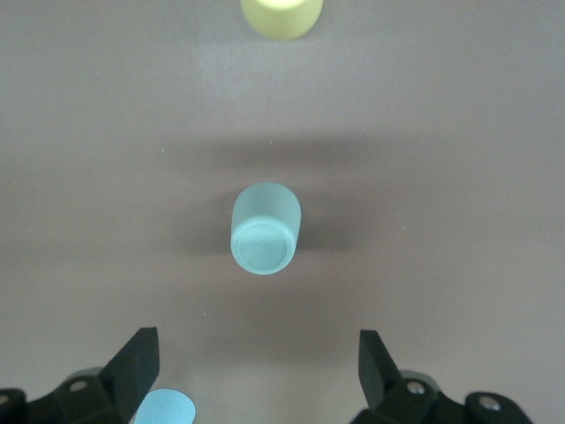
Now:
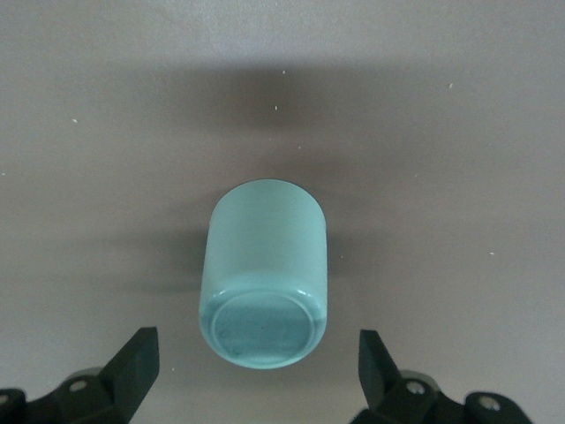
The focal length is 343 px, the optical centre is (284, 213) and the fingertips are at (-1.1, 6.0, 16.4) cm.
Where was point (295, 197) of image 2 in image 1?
[282, 189]
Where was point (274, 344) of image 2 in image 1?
[268, 257]
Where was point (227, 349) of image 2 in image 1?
[244, 260]
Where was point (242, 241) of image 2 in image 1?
[253, 208]
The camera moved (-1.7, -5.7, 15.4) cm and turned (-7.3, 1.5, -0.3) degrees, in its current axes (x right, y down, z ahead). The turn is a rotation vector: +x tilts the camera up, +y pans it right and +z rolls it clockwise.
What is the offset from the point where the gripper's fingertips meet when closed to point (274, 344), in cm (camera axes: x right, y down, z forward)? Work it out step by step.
Match in image 1: (268, 257)
Lens distortion: small
With the camera's turn undone = (268, 257) rotated by (7.3, -1.5, 0.3) degrees = (259, 213)
Shift in y = 213 - 344 = -131 px
Pixels from centre = 213 - 213 = 0 px
Depth = (focal length × move down - pixels from centre × move ahead) / shift = (343 × (-5.7) - 0 × 15.4) / (-131) = (-1955.1 - 0) / (-131) = -1955.1 / (-131) = 14.9 cm
Right of the camera = (x - centre x) × depth / focal length = (274 - 284) × 14.9 / 343 = -0.4 cm
Down from the camera = (y - centre y) × depth / focal length = (344 - 213) × 14.9 / 343 = 5.7 cm
Offset = (right, down, depth) - fingertips = (-0.4, 5.7, 14.9) - (-1.1, 6.0, 16.4) = (0.7, -0.3, -1.5) cm
Between the fingers? yes
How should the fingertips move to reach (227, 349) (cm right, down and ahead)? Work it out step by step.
Match in image 1: (244, 260)
Lens distortion: small
With the camera's turn undone = (244, 260) rotated by (7.3, -1.5, 0.3) degrees = (235, 216)
Shift in y = 216 - 349 = -133 px
Pixels from centre = 216 - 213 = 3 px
Depth = (focal length × move down - pixels from centre × move ahead) / shift = (343 × (-5.7) - 3 × 15.4) / (-133) = (-1955.1 - 46.2) / (-133) = -2001.3 / (-133) = 15.0 cm
Right of the camera = (x - centre x) × depth / focal length = (227 - 284) × 15.0 / 343 = -2.5 cm
Down from the camera = (y - centre y) × depth / focal length = (349 - 213) × 15.0 / 343 = 5.9 cm
Offset = (right, down, depth) - fingertips = (-2.5, 5.9, 15.0) - (-1.1, 6.0, 16.4) = (-1.4, -0.1, -1.4) cm
Between the fingers? yes
